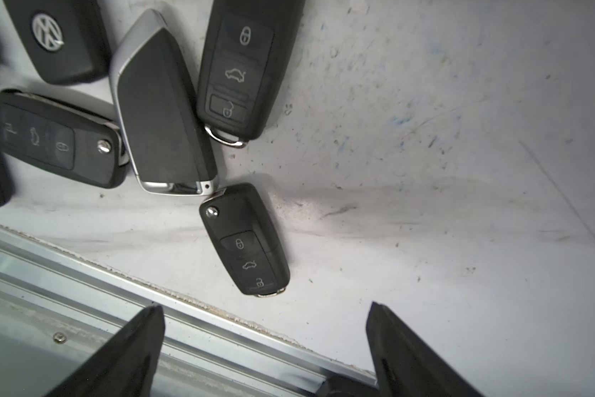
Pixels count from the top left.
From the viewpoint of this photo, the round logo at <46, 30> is ten centimetres away.
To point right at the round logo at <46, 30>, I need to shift nine centimetres to the left and ten centimetres up.
